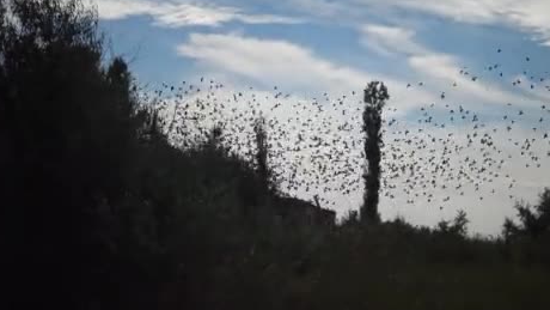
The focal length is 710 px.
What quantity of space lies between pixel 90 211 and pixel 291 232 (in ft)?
27.3

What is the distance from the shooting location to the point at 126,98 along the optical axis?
11.0 m

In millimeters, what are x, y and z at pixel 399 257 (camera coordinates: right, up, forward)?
(3546, -2918, 20148)

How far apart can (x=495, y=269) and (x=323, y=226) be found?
5390 mm

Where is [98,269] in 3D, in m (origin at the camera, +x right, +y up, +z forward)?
(-2.36, -1.54, 9.61)

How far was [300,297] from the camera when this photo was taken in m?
13.3

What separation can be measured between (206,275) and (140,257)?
1.11 m

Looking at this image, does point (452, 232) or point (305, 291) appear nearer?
point (305, 291)

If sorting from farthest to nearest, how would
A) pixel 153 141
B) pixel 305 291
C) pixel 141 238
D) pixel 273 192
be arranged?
pixel 273 192 > pixel 305 291 > pixel 153 141 > pixel 141 238

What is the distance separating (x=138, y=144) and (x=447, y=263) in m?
12.9

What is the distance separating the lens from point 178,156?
1166cm

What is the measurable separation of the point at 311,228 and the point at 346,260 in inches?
86.4

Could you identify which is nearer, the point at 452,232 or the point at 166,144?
the point at 166,144

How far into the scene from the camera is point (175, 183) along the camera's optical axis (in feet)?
34.6

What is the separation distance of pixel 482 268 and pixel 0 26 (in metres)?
14.3

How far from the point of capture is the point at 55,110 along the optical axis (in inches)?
385

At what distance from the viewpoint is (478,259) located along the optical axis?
71.3 feet

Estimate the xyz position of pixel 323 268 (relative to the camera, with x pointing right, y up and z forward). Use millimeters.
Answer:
(1108, -2596, 16277)

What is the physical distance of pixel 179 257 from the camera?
398 inches

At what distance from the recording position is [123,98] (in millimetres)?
10903

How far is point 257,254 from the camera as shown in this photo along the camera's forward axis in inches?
465

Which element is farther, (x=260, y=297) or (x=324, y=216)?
(x=324, y=216)

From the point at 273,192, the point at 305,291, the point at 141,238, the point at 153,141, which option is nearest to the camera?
the point at 141,238
